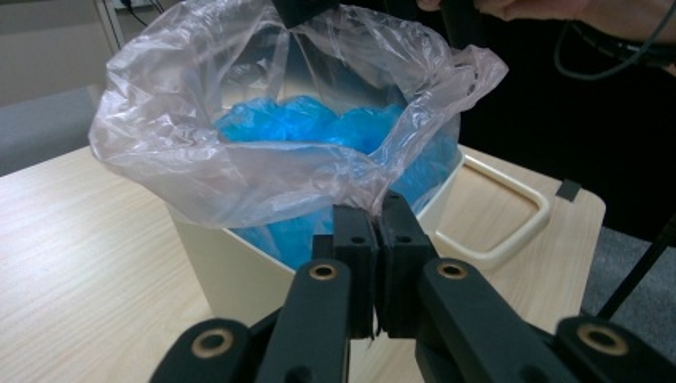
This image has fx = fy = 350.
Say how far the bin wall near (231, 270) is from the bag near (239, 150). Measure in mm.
About 104 millimetres.
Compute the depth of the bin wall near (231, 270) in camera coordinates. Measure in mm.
About 193 millimetres.
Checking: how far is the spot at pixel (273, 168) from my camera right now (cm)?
About 11.3 centimetres.
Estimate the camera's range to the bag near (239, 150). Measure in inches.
About 4.4 inches.
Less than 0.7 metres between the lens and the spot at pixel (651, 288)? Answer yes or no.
No.
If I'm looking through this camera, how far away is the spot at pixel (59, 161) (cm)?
About 44.9 centimetres.
